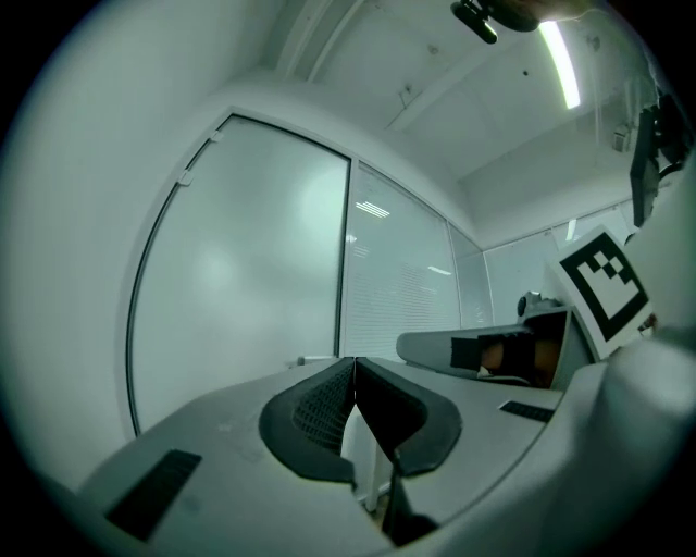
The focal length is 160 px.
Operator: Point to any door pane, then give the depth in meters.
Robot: (245, 261), 0.62 meters
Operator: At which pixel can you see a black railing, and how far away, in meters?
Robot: no black railing in this image
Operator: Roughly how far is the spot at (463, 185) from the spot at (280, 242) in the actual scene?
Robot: approx. 3.56 meters
